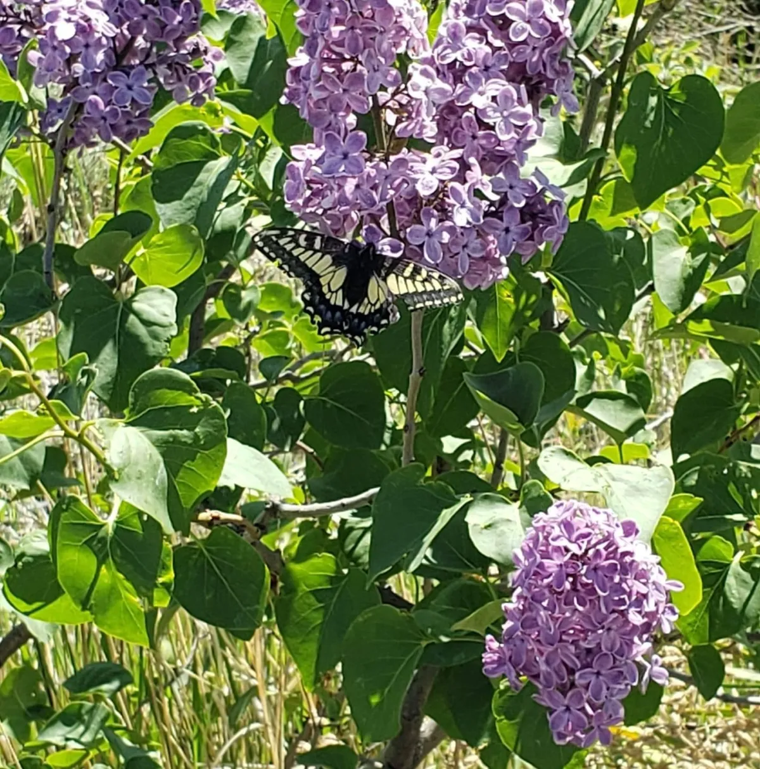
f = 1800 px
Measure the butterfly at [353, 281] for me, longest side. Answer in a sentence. Lengthwise, the butterfly at [353, 281] comes in at around 3.1 inches.
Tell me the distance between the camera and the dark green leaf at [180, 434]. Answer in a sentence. The dark green leaf at [180, 434] lies at roughly 24.4 inches from the camera.
